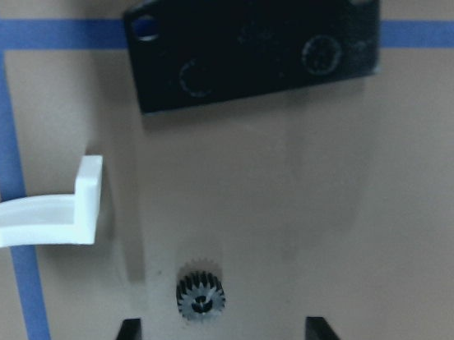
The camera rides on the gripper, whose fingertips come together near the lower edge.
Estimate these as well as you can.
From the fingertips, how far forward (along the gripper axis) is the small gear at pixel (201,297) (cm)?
1.2 centimeters.
